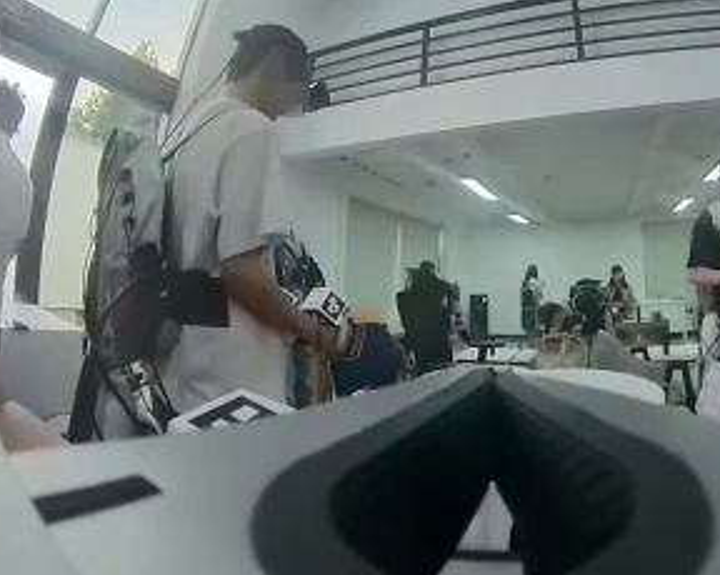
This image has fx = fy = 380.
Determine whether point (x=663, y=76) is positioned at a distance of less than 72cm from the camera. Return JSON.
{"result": false}
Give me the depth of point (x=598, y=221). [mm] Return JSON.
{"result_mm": 4466}
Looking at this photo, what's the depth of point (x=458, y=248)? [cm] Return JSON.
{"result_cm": 565.7}
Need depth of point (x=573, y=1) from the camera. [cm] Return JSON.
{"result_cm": 217.4}
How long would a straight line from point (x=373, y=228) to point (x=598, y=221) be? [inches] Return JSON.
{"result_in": 122.8}
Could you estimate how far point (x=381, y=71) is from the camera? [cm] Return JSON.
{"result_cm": 332.6}
